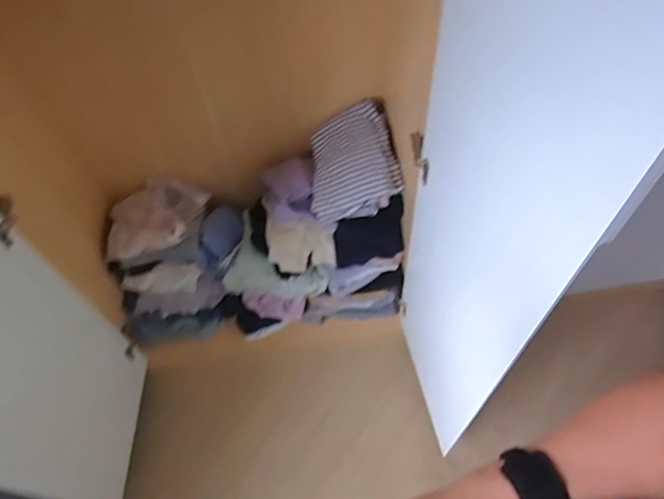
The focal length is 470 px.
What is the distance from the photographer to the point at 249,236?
1479 mm

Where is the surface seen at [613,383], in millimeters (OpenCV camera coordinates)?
(715, 341, 1199)

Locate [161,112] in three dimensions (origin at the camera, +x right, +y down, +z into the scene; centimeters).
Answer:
(-47.1, -37.9, 130.3)

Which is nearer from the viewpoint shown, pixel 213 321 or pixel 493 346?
pixel 493 346

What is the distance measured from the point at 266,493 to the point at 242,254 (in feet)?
2.257

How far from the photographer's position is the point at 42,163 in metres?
1.177

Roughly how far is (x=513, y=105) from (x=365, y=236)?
67.8 cm

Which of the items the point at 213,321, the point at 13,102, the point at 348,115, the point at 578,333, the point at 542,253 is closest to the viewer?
the point at 542,253

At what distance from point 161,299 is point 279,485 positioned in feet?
2.113

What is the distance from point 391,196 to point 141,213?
697 millimetres

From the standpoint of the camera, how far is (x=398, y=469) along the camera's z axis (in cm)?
136.8

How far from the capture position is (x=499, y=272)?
1.016 meters

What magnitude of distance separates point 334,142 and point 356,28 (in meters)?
0.303

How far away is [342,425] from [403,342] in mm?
314

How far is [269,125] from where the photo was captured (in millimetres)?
1390

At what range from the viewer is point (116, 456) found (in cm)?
124.9

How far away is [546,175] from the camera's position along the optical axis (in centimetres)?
78.2

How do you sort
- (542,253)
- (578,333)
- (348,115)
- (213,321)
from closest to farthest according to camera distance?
1. (542,253)
2. (578,333)
3. (348,115)
4. (213,321)

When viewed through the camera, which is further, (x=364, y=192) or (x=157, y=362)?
(x=157, y=362)

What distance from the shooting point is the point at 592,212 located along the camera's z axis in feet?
2.587

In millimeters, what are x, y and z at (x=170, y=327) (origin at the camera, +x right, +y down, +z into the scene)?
(-490, 237, 1433)

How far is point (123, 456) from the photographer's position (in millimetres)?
1264

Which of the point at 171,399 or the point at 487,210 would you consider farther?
the point at 171,399
